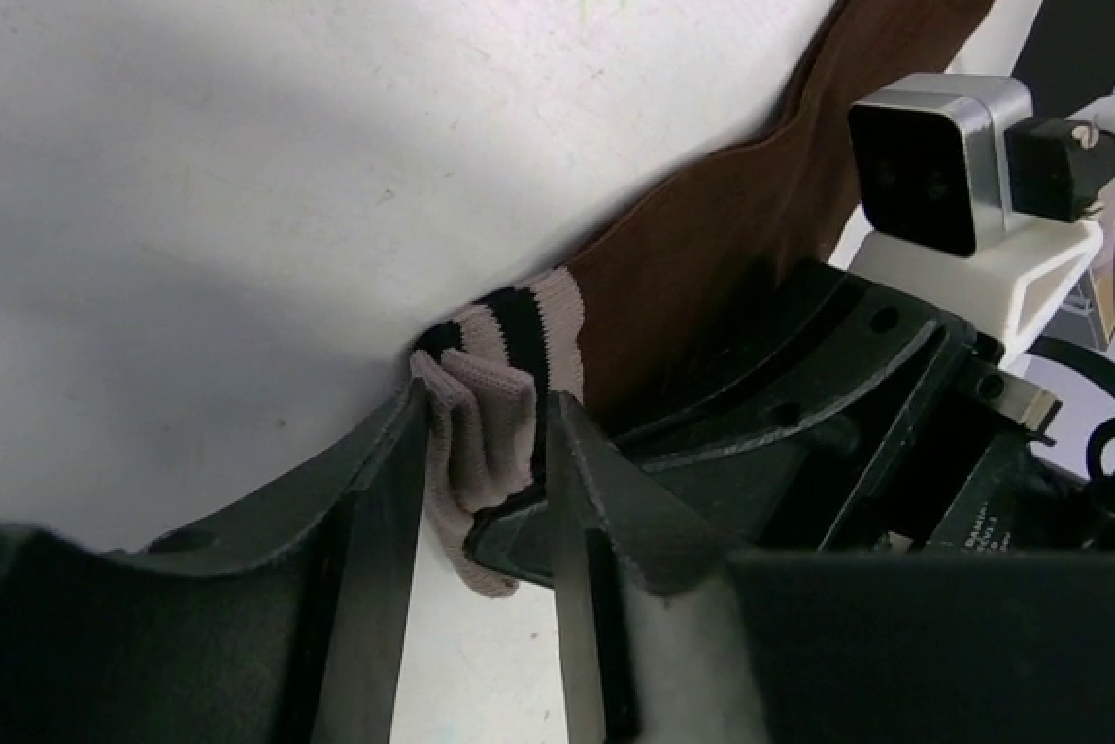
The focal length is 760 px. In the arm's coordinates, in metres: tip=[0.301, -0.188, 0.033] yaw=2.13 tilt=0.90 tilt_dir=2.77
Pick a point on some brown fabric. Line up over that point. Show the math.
Brown fabric: at (766, 202)
Spot straight below the gripper: (425, 372)
Error right in the image ≈ 0.125 m
Error up in the image ≈ 0.017 m
Image right, in the arm's axes = (cos(yaw), sin(yaw)) = (cos(2.13), sin(2.13)) = (-0.531, 0.848)
Image up, in the arm's axes = (-sin(yaw), cos(yaw)) = (-0.848, -0.531)
Move = error right · image right + error up · image up = 0.125 · (-0.531, 0.848) + 0.017 · (-0.848, -0.531) = (-0.081, 0.097) m
New position = tip + move = (0.301, -0.188) + (-0.081, 0.097) = (0.220, -0.091) m
Distance to move = √((-0.081)² + 0.097²) = 0.126 m
Lined up to begin with (within 0.02 m)? 0.126 ≥ 0.02, so no
